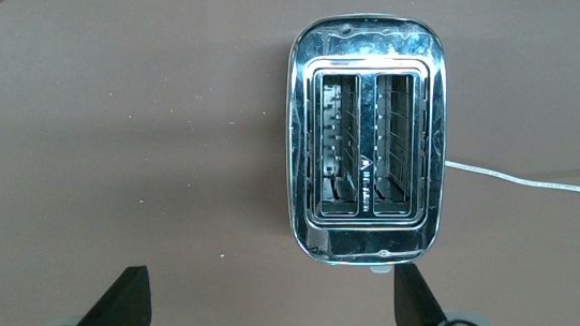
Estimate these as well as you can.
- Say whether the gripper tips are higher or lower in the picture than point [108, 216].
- In the picture, the gripper tips appear lower than point [108, 216].
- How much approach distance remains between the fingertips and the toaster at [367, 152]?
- The toaster at [367, 152] is 24.4 cm ahead.
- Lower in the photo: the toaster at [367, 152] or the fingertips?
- In the photo, the fingertips appear lower than the toaster at [367, 152].
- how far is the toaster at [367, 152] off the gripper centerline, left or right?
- 7.9 cm to the right or so.
